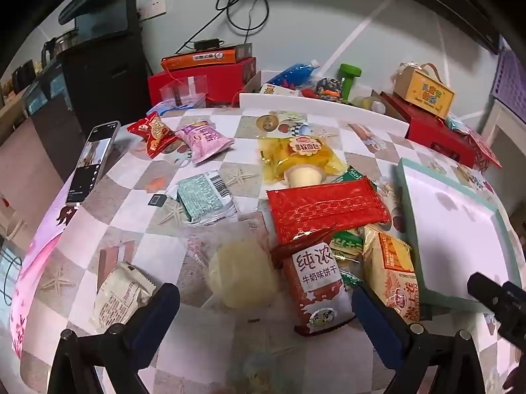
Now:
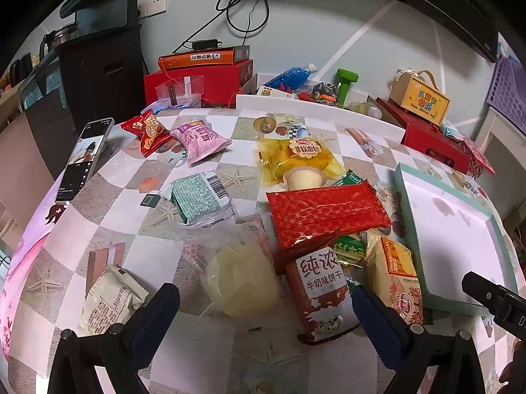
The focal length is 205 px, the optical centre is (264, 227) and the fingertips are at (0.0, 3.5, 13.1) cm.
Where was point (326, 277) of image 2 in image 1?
[321, 271]
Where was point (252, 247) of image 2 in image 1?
[250, 244]
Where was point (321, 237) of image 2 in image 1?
[319, 233]
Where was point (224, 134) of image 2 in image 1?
[228, 134]
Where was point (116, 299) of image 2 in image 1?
[125, 293]
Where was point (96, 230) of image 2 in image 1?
[106, 230]
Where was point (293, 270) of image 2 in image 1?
[289, 264]
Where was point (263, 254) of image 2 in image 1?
[261, 250]
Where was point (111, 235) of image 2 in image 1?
[121, 234]
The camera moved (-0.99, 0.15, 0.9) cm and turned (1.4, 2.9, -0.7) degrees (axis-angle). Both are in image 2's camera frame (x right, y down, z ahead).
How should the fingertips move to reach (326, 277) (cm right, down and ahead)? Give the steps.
Match in image 1: (321, 271)
Lens distortion: too large to triangulate
Depth by eye ≈ 13.9 cm
Right of the camera ≈ 4.4 cm
Down from the camera ≈ 3.6 cm
Offset = (right, down, depth) - fingertips = (4.4, 3.6, 13.9) - (0.0, 3.5, 13.1) = (4.4, 0.1, 0.8) cm
Between the fingers? maybe
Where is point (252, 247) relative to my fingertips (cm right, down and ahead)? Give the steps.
Match in image 1: (250, 244)
Lens distortion: small
Corrected for the turn = (250, 244) rotated by (-1.4, -2.9, 0.7) degrees = (239, 249)
Parallax in x = 239 - 252 = -13 px
Pixels from centre = 239 - 264 = -25 px
Depth = (focal length * move right - pixels from centre * move ahead) / parallax = (205 * (-0.99) - (-25) * 0.9) / (-13) = (-202.95 - (-22.5)) / (-13) = -180.45 / (-13) = 13.9 cm
Right of the camera = (x - centre x) * depth / focal length = (252 - 264) * 13.9 / 205 = -0.8 cm
Down from the camera = (y - centre y) * depth / focal length = (247 - 227) * 13.9 / 205 = 1.4 cm
Offset = (right, down, depth) - fingertips = (-0.8, 1.4, 13.9) - (0.0, 3.5, 13.1) = (-0.8, -2.1, 0.8) cm
Between the fingers? no
